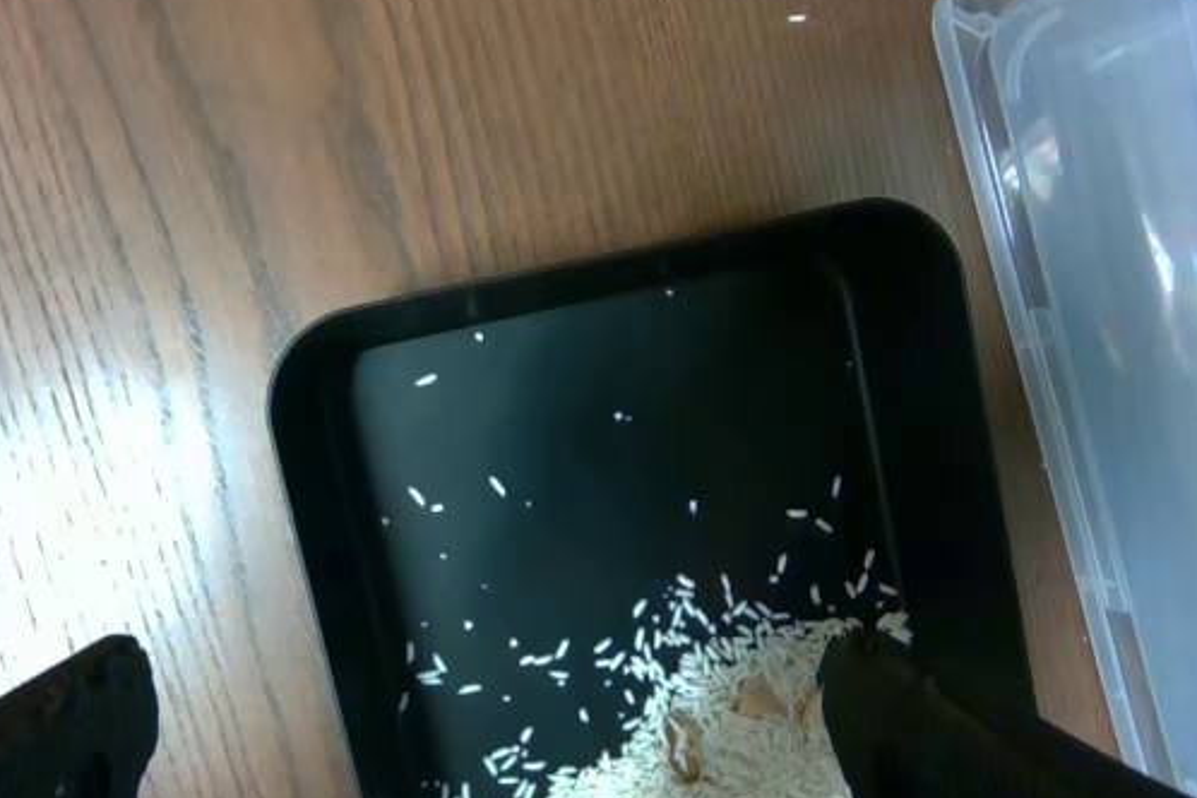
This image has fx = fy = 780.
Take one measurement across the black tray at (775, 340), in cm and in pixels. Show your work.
Actual size ≈ 19.1 cm
Edges: (306, 574), (989, 448)
Size in pixels = √((989 − 306)² + (574 − 448)²) = 695 px
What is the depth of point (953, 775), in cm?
6.9
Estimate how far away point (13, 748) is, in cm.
7.0
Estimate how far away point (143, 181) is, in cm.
22.5
